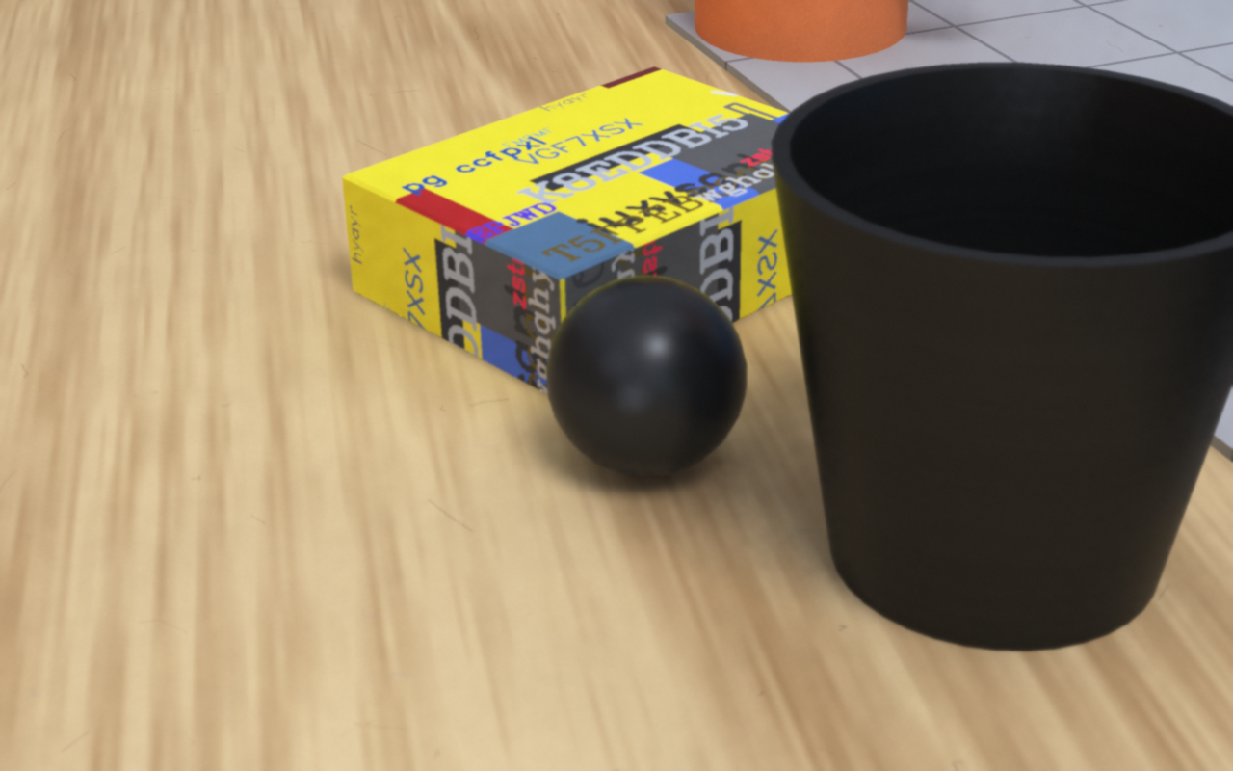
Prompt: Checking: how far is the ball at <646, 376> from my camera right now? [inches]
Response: 13.3 in.

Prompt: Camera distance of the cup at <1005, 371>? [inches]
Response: 10.9 in, roughly.

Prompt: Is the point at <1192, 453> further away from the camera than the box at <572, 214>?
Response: No.

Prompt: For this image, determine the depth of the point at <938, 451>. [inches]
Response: It's about 11.4 in away.

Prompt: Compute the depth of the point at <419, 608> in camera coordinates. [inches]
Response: I'd say 12.9 in.

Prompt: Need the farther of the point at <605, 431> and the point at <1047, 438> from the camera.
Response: The point at <605, 431> is the more distant one.

